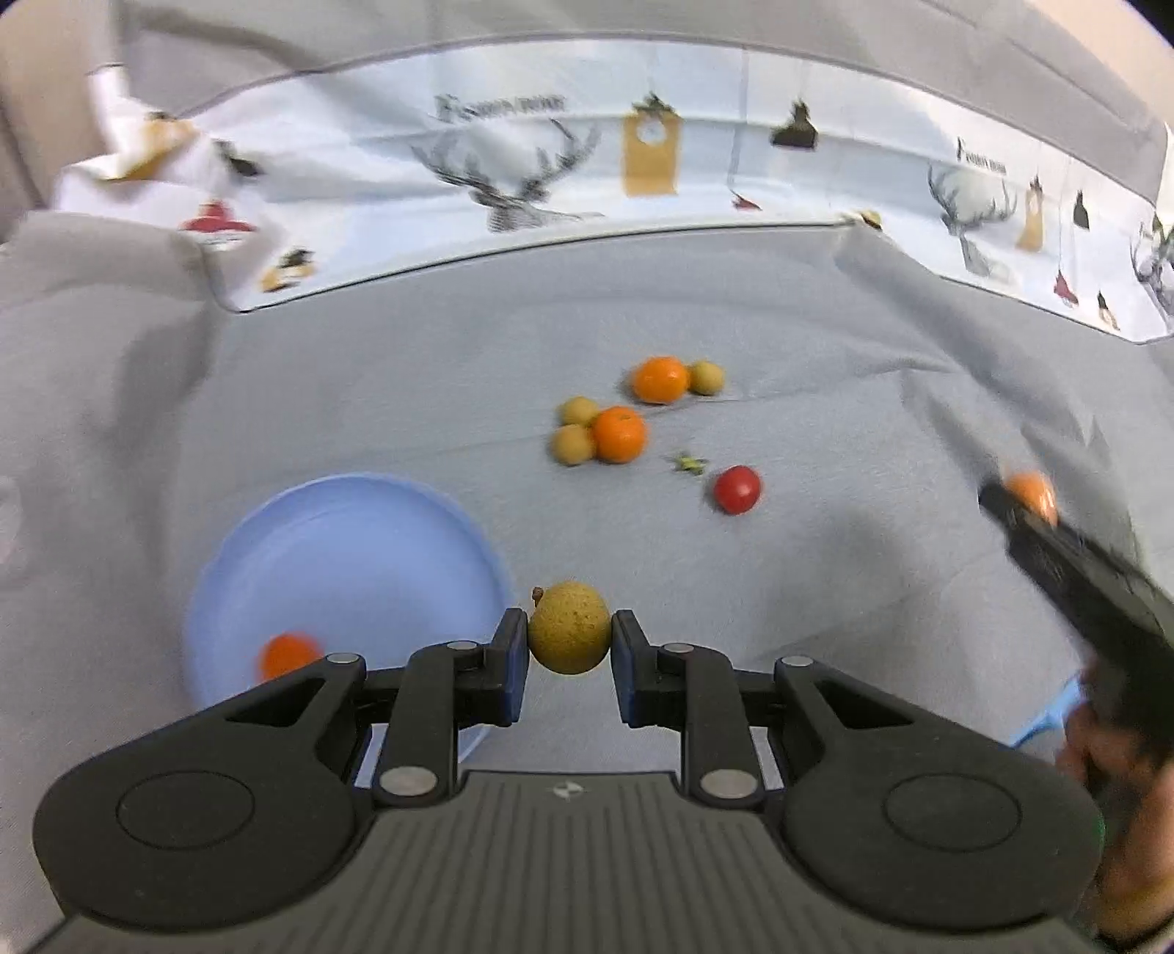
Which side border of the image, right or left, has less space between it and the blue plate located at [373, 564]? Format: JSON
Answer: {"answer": "left"}
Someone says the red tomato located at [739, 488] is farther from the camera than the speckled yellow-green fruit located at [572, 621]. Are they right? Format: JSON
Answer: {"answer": "yes"}
